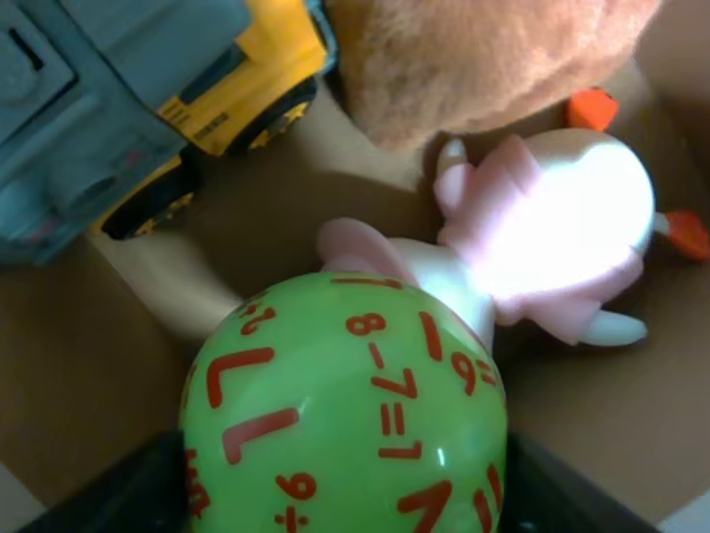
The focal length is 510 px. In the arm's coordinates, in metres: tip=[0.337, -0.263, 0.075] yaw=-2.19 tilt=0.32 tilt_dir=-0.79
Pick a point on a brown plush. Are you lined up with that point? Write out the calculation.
Brown plush: pixel (456, 64)
Spot straight below the gripper: (328, 457)
Error right in the picture ~ 0.026 m
Error up in the picture ~ 0.077 m
Picture right, in the arm's axes = (cos(yaw), sin(yaw)) = (cos(-2.19), sin(-2.19)) = (-0.580, -0.814)
Picture up, in the arm's axes = (-sin(yaw), cos(yaw)) = (0.814, -0.580)
Move = error right * picture right + error up * picture up = 0.026 * (-0.580, -0.814) + 0.077 * (0.814, -0.580) = (0.048, -0.066) m
New position = tip + move = (0.337, -0.263) + (0.048, -0.066) = (0.385, -0.329) m
Distance to move = sqrt(0.048**2 + (-0.066)**2) = 0.082 m
Lined up (within 0.02 m)? 0.082 >= 0.02, so no
